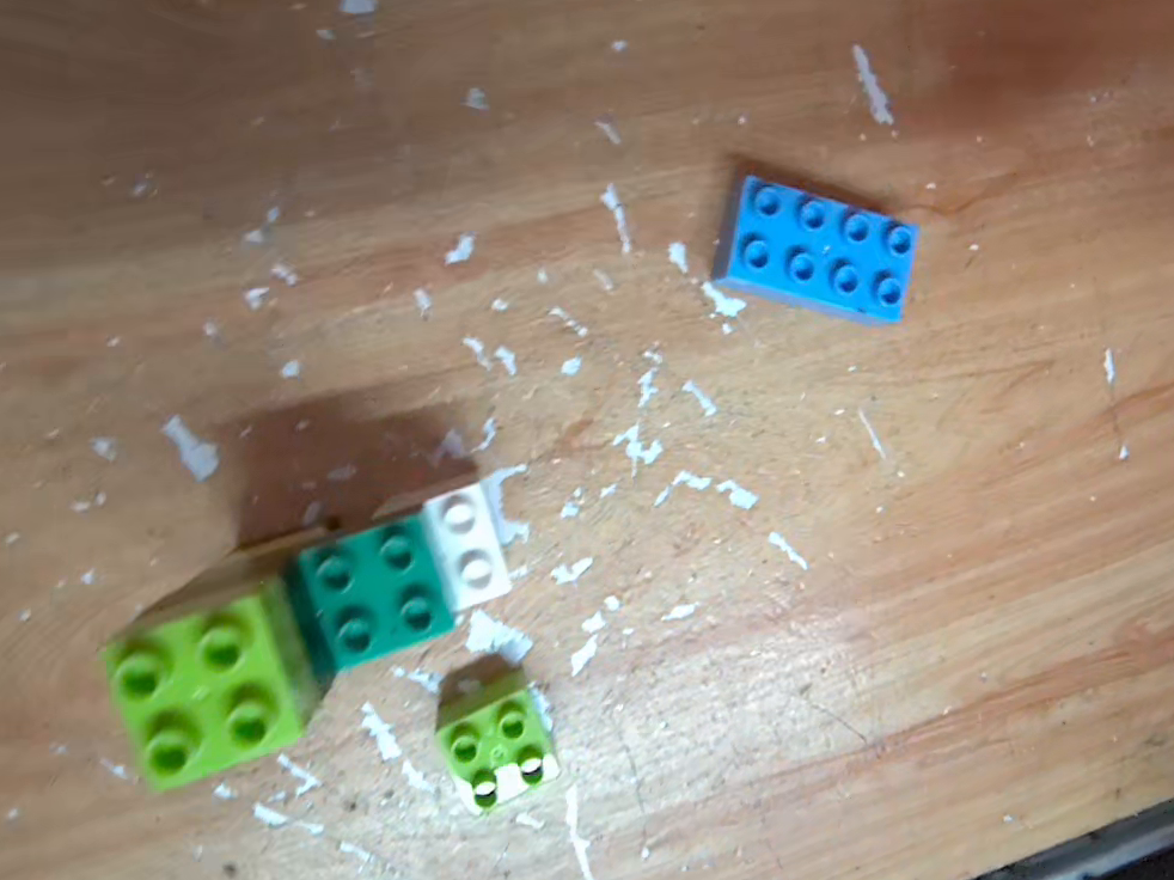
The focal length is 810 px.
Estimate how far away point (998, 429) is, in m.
0.312
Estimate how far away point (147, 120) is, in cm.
23.7
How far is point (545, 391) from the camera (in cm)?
27.2
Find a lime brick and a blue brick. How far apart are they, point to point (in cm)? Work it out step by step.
Lime brick: pixel (215, 690), depth ≈ 16.9 cm
Blue brick: pixel (813, 251), depth ≈ 26.8 cm
Difference across the image ≈ 18.3 cm
Depth difference = 26.8 - 16.9 = 9.9 cm
Distance = sqrt(difference across the image^2 + depth difference^2) = sqrt(18.3^2 + 9.9^2) = 20.8 cm
